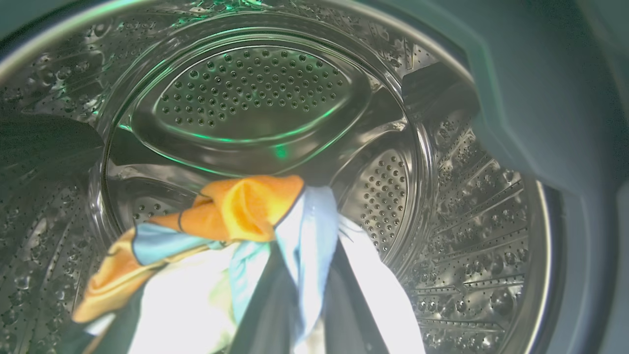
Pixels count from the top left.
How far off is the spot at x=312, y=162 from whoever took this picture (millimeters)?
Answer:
344 millimeters
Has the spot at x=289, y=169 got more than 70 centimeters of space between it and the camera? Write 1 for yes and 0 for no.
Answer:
0
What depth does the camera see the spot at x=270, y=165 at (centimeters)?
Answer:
33.8 centimeters
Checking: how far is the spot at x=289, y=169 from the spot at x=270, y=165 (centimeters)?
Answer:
2.8 centimeters
